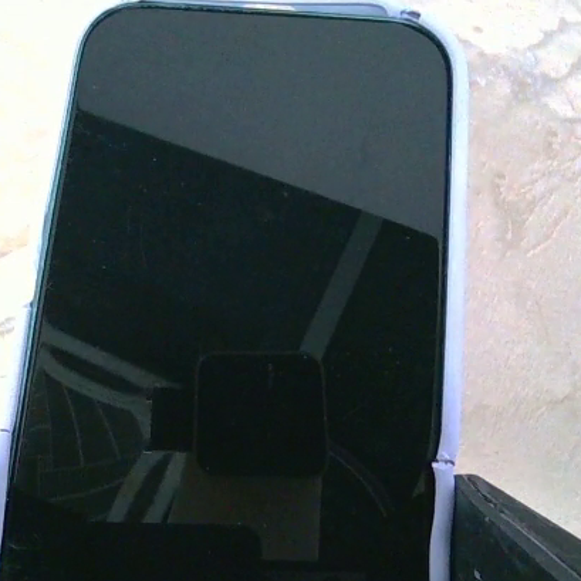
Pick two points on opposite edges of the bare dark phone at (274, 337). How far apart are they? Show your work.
True size ≈ 6.8 cm
Opposite edges: (36, 328), (444, 345)
Size in pixels = √((444 − 36)² + (345 − 328)²) = 408 px
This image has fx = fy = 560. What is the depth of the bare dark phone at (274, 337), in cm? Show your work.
Distance from the camera = focal length × true size ÷ size in pixels = 560 × 6.8 ÷ 408 = 9.3 cm
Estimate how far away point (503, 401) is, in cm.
21.3
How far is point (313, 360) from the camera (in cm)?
9.2
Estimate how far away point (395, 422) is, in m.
0.090
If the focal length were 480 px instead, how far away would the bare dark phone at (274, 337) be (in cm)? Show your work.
Distance from the camera = focal length × true size ÷ size in pixels = 480 × 6.8 ÷ 408 = 8.0 cm
